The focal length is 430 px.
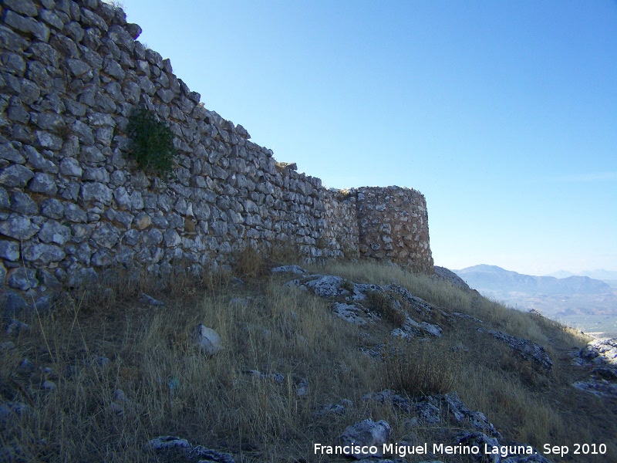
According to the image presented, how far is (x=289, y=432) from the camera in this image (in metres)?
3.36

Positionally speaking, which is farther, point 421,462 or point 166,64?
point 166,64

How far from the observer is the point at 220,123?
8.88 metres

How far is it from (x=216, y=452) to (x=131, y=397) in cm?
104

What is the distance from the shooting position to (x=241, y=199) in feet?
30.5

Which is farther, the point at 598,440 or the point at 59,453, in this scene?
the point at 598,440

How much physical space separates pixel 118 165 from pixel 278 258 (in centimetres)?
448

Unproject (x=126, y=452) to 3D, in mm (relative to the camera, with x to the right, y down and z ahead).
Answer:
(-1201, 1461, 2875)

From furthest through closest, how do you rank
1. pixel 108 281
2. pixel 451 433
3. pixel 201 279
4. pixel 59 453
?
pixel 201 279 > pixel 108 281 > pixel 451 433 > pixel 59 453

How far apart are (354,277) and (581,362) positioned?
463 centimetres

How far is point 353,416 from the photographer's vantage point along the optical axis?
11.8ft

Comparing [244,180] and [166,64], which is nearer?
[166,64]

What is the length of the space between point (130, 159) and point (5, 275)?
2454 millimetres

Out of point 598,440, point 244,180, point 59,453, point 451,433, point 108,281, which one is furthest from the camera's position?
point 244,180

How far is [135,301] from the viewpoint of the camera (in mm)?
5965

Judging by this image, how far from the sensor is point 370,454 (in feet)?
10.1

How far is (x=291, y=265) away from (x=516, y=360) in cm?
470

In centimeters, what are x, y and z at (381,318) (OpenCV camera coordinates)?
(121, 144, 721)

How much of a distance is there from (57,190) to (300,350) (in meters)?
3.59

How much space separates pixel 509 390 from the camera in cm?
534

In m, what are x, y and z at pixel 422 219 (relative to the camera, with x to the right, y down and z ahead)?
(4.30, -0.45, 16.44)

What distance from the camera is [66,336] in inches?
182

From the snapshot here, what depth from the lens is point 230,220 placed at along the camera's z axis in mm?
8844
